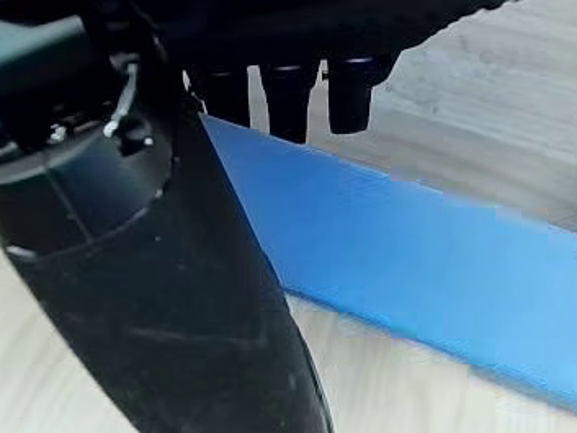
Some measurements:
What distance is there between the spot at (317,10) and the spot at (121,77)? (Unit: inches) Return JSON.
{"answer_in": 1}
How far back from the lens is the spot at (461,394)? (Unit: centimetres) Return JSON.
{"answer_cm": 29}
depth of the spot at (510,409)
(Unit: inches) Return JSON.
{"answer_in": 11}
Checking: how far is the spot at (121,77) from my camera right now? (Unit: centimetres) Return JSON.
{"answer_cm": 6}
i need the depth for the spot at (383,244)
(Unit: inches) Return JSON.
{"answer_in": 4}
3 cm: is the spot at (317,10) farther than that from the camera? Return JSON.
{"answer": true}
